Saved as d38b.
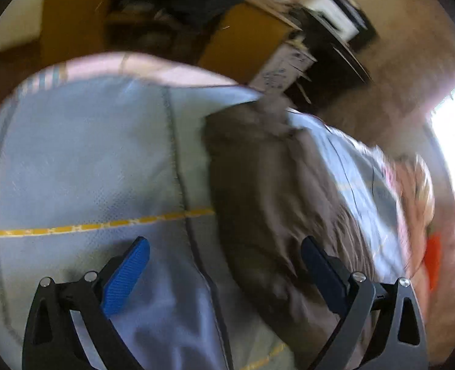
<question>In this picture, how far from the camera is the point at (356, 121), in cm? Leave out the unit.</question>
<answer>116.0</answer>
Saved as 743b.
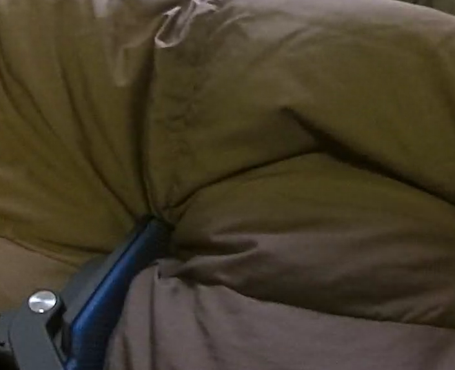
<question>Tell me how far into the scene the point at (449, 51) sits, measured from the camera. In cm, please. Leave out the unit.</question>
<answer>8.3</answer>
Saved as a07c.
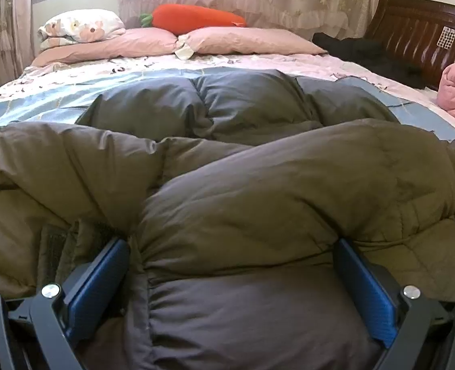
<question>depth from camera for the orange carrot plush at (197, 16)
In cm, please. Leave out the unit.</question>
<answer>100.7</answer>
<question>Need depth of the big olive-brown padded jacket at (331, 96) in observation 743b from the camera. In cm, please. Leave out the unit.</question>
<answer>9.2</answer>
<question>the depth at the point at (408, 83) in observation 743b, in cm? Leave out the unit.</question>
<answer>8.7</answer>
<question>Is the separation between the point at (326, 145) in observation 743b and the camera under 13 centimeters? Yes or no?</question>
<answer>yes</answer>
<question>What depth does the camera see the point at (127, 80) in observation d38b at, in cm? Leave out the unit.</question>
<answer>15.2</answer>
